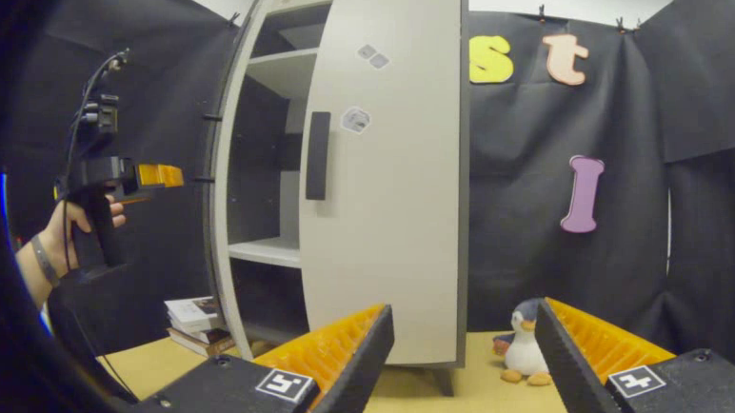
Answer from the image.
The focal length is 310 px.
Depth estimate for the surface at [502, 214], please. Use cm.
The depth is 93 cm.
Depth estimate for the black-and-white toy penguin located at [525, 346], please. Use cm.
The depth is 58 cm.
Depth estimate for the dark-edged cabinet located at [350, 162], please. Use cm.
The depth is 48 cm.
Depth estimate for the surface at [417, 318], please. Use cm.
The depth is 49 cm.
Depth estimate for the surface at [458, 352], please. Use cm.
The depth is 49 cm.
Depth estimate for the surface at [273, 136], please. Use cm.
The depth is 79 cm.
